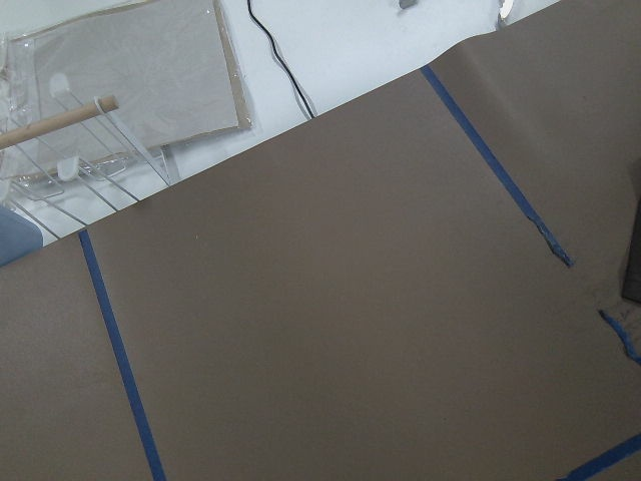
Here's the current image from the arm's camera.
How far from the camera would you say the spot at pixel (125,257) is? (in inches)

18.4 inches.

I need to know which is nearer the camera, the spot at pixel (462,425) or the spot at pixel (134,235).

The spot at pixel (462,425).

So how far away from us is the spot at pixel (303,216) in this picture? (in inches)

18.2 inches.

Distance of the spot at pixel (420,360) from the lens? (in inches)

16.1 inches.

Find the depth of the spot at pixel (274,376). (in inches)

16.4 inches.

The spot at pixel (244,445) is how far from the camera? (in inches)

15.7 inches.

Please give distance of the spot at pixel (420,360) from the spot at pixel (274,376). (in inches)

5.1 inches.

